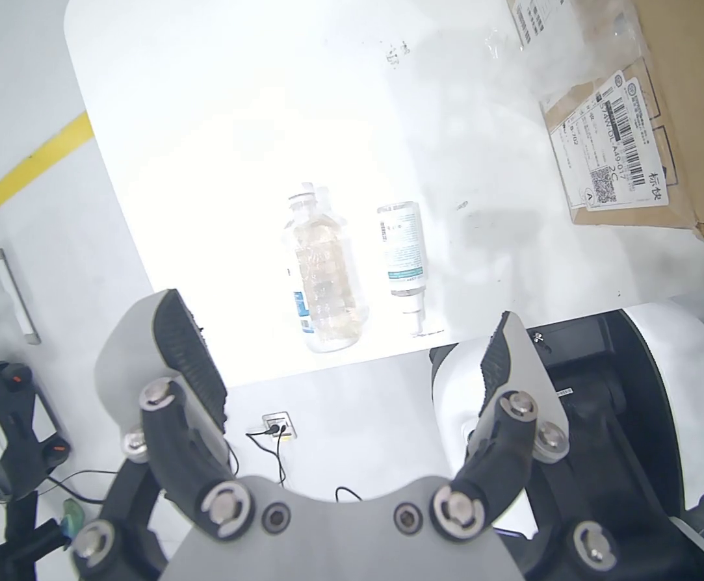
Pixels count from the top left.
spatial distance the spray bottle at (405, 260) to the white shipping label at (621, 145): 7.3 in
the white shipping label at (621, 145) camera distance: 7.8 in
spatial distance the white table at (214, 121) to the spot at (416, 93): 9.3 in
